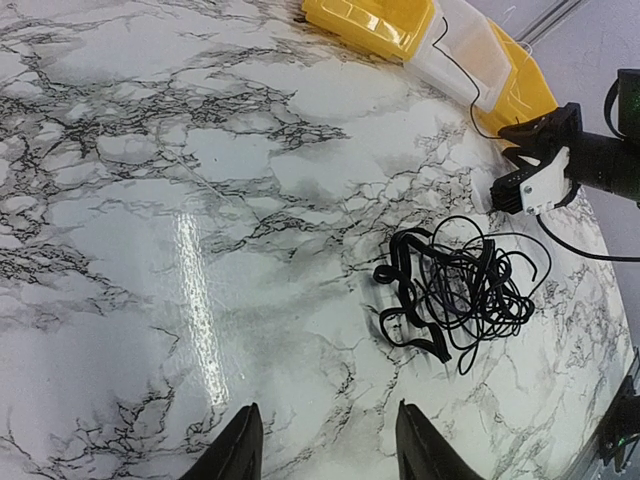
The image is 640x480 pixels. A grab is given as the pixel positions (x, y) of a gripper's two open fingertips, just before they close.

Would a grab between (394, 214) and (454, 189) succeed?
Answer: No

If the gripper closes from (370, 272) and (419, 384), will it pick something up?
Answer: No

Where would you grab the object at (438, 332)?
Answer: [[446, 237], [480, 351]]

